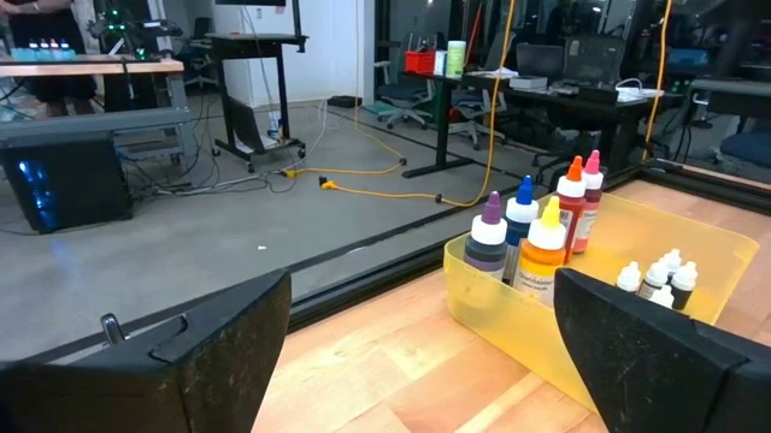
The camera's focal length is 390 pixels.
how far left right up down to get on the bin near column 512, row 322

3.3 inches to the right, 4.7 inches down

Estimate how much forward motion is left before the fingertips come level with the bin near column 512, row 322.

6.2 inches

